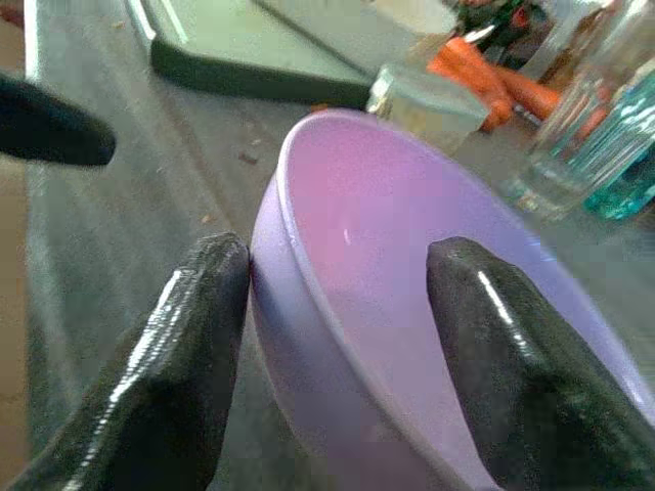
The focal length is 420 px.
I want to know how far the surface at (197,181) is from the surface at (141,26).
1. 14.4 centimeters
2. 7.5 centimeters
1
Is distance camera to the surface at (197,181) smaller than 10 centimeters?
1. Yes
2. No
2
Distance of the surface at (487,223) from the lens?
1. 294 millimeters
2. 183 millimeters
2
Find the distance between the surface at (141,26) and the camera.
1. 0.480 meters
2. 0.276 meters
2
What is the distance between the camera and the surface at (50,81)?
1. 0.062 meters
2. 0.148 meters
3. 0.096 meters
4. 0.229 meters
4
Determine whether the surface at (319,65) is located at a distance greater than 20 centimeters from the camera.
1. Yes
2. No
1
